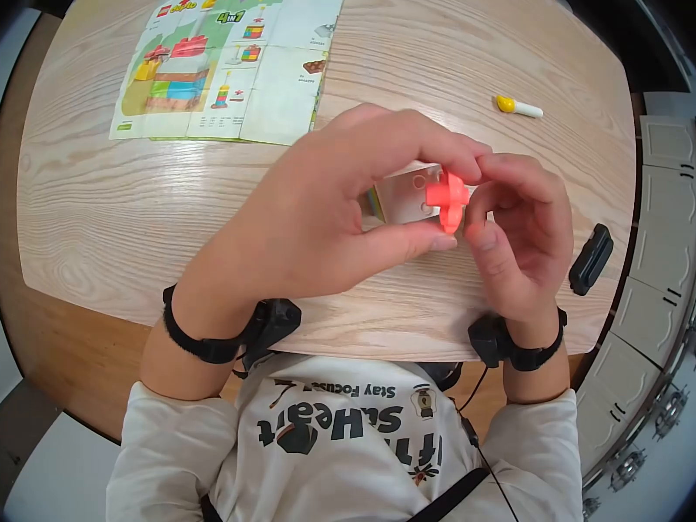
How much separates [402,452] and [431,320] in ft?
0.469

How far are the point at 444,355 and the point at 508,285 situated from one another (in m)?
0.183

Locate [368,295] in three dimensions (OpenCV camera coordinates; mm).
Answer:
(20, 34, 259)

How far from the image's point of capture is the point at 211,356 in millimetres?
174

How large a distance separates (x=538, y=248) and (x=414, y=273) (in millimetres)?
134

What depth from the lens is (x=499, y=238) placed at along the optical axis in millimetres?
125

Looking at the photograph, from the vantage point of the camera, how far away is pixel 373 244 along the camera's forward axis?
12.7 centimetres

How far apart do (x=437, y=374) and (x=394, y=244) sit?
1.240 ft

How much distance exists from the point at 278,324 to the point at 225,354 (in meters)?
0.048

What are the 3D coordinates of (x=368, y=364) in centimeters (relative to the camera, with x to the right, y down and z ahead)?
(2.7, 12.7, 31.3)

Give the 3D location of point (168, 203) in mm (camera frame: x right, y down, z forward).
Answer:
(-176, -60, 218)

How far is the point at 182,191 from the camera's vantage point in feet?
0.714

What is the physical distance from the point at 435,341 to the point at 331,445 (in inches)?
6.25

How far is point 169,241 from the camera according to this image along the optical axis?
22.5cm

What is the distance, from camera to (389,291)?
0.260 metres

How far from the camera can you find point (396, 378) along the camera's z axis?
0.990ft

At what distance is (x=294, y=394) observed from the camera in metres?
0.242

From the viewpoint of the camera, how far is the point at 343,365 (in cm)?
31.1
